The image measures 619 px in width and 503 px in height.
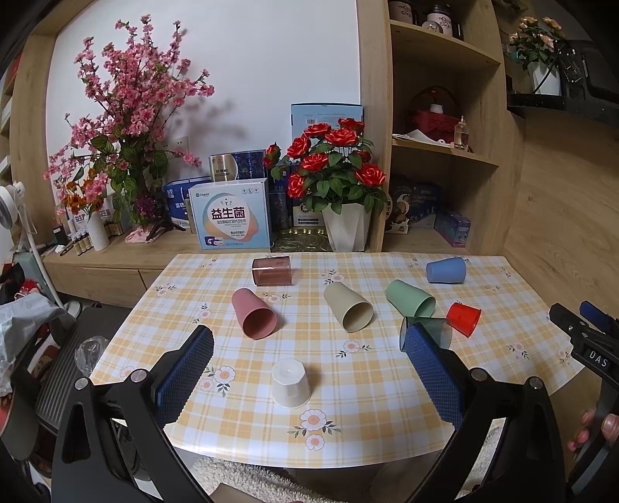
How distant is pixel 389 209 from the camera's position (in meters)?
0.874

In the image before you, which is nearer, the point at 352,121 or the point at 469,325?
the point at 469,325

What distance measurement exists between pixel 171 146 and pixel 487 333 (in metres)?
1.361

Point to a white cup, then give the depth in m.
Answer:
(289, 382), 0.295 m

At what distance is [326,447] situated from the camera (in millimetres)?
257

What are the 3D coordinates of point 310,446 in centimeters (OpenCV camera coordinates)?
(0.4, 26.8, 26.0)

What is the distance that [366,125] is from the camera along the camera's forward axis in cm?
75.5

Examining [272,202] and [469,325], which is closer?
[469,325]

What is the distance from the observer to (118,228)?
39.18 inches

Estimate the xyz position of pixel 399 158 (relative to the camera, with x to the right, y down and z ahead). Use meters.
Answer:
(0.387, -0.418, 0.895)

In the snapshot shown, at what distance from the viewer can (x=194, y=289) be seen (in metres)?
0.578

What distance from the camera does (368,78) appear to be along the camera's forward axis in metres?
0.636

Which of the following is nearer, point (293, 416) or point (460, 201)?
point (293, 416)

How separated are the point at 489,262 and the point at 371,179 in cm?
55.2

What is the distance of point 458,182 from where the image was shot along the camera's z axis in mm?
832

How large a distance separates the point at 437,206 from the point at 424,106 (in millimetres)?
439

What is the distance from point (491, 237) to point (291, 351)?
0.796 meters

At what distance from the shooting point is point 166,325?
460 mm
